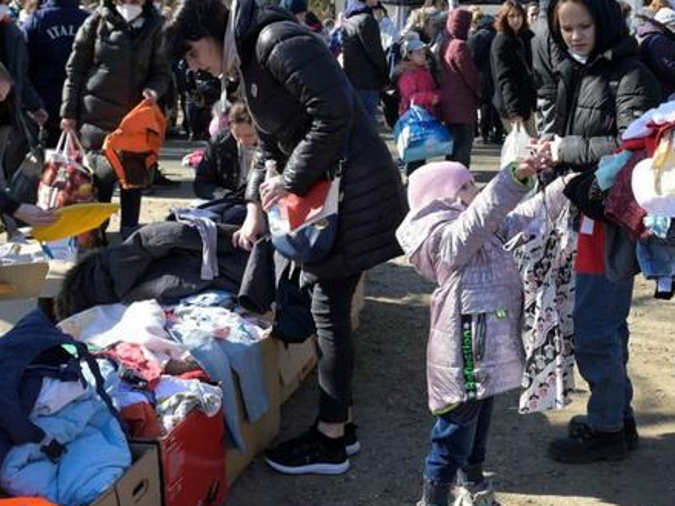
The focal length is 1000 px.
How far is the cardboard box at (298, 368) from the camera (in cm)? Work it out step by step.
Edge pixels: (283, 345), (289, 398)
Real span ≈ 22.4 cm
Span in the image = √((289 − 283)² + (398 − 345)²) = 53 px
Depth = focal length × real span ÷ span in the image = 1000 × 22.4 ÷ 53 = 422.6 cm
